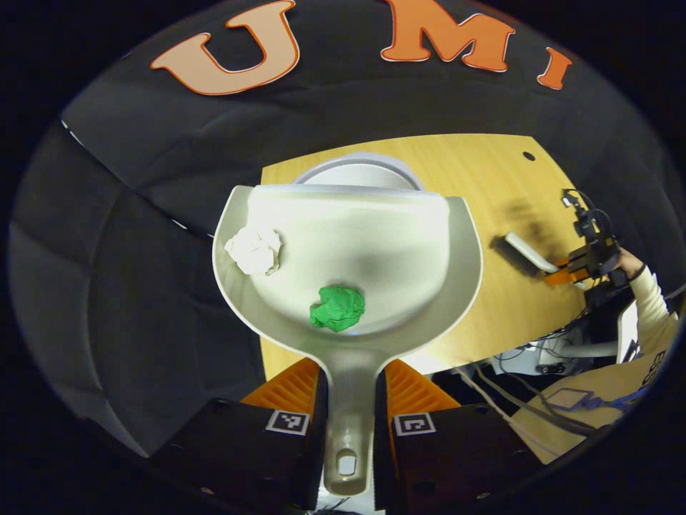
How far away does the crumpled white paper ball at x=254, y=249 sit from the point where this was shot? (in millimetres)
146 mm
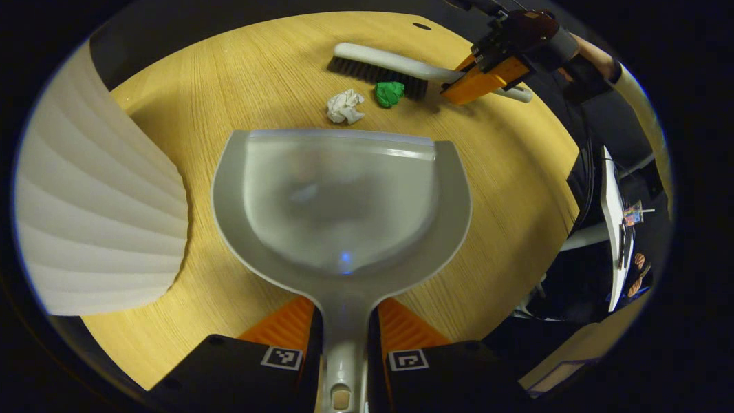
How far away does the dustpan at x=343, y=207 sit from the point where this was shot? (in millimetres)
164 mm
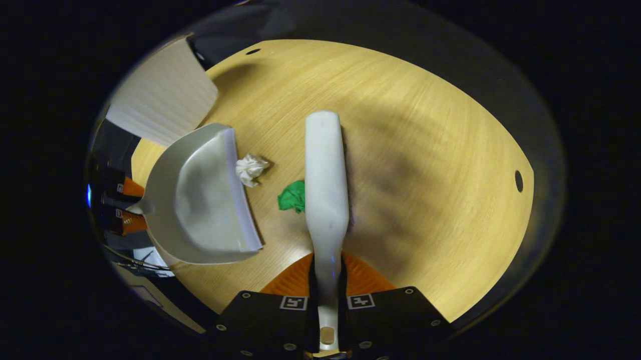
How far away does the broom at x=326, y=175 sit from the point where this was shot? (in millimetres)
117 mm
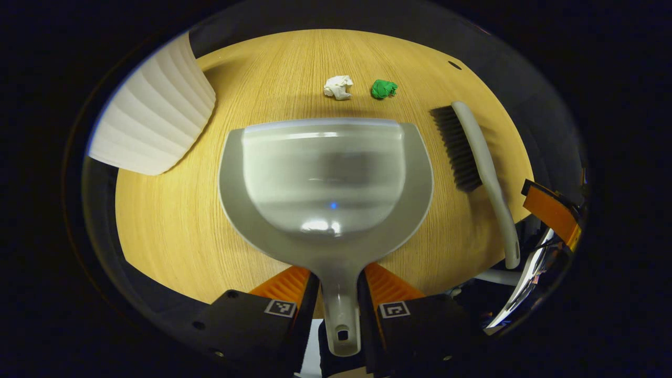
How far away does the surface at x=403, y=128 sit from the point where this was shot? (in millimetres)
143 mm
